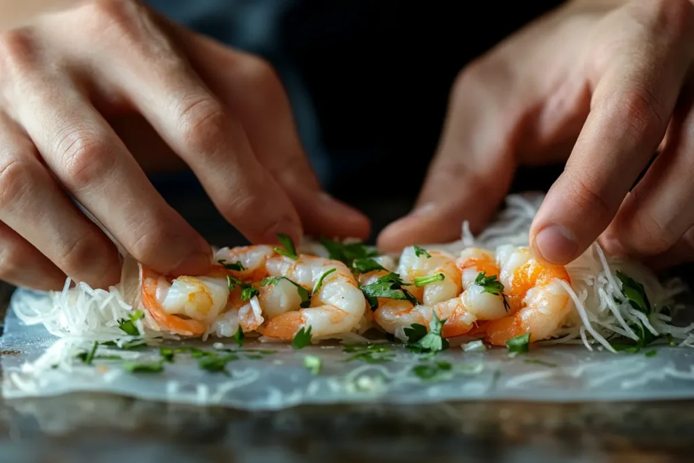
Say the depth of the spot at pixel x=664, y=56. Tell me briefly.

The depth of the spot at pixel x=664, y=56 is 36.0cm.

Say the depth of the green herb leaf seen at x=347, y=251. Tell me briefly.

The depth of the green herb leaf seen at x=347, y=251 is 38.0cm.

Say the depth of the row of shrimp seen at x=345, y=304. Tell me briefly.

The depth of the row of shrimp seen at x=345, y=304 is 32.9cm.

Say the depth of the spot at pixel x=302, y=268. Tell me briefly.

The depth of the spot at pixel x=302, y=268 is 34.7cm.

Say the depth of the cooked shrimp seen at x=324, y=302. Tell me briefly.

The depth of the cooked shrimp seen at x=324, y=302 is 33.5cm.

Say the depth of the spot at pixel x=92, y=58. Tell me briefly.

The depth of the spot at pixel x=92, y=58 is 38.5cm.

